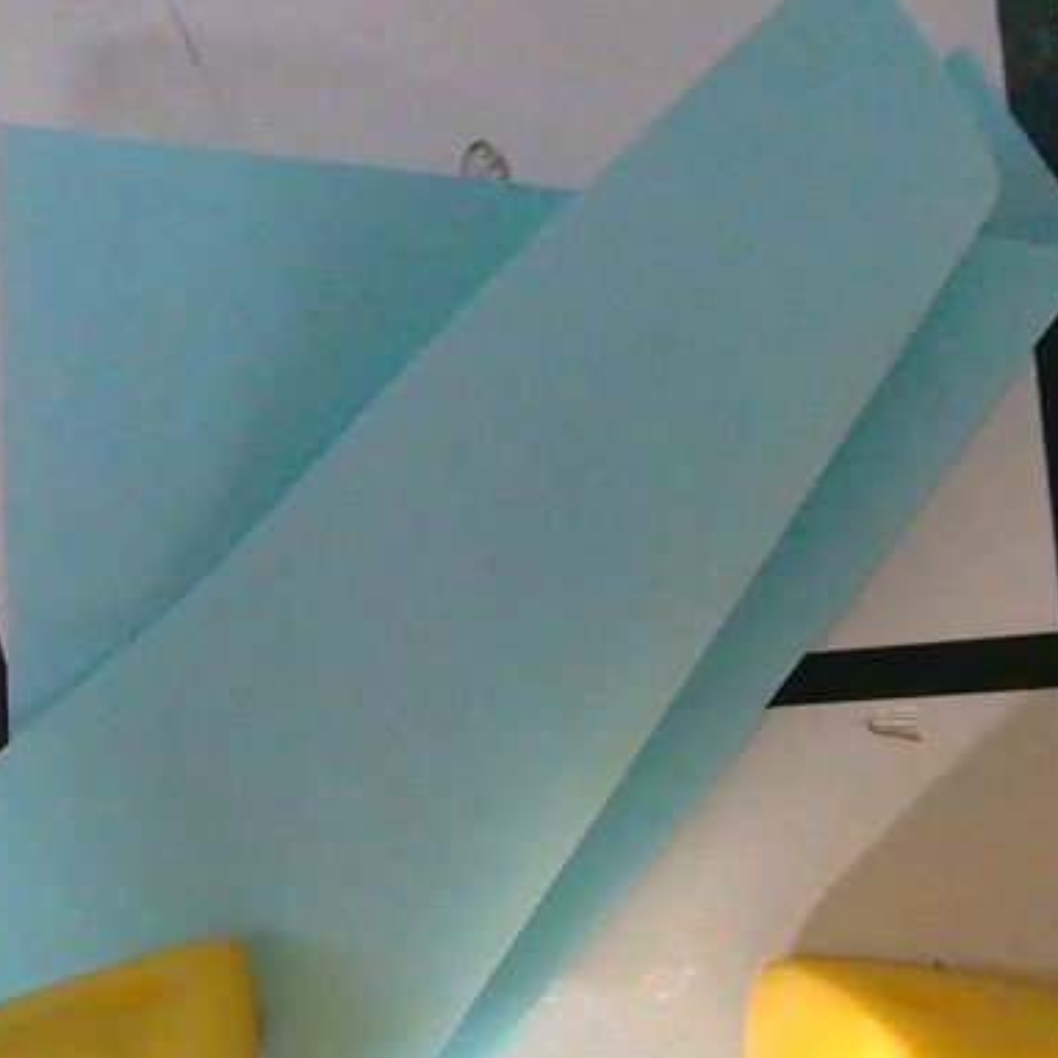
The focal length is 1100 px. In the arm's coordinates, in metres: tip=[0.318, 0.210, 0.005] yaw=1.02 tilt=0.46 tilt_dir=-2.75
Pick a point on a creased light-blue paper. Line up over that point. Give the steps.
Creased light-blue paper: at (364, 743)
Spot straight below the gripper: (522, 986)
Gap right in the image ≈ -0.012 m
Gap up in the image ≈ 0.022 m
Image right, in the arm's axes = (cos(yaw), sin(yaw)) = (cos(1.02), sin(1.02)) = (0.523, 0.852)
Image up, in the arm's axes = (-sin(yaw), cos(yaw)) = (-0.852, 0.523)
Move = gap right × image right + gap up × image up = -0.012 × (0.523, 0.852) + 0.022 × (-0.852, 0.523) = (-0.025, 0.001) m
New position = tip + move = (0.318, 0.210) + (-0.025, 0.001) = (0.293, 0.211) m
Length of the move = √((-0.025)² + 0.001²) = 0.025 m
Lined up already (within 0.02 m)? 0.025 ≥ 0.02, so no
